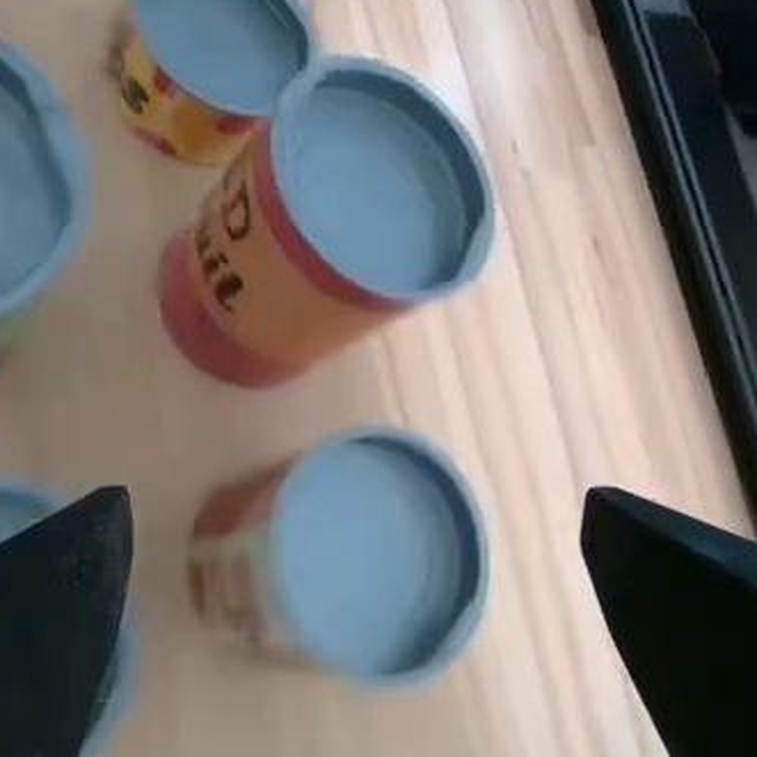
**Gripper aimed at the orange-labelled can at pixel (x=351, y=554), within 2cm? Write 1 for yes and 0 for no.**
0

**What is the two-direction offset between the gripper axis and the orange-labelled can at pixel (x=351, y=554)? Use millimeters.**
right by 2mm; down by 46mm

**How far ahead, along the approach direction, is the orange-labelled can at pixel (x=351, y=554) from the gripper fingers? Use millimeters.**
60mm

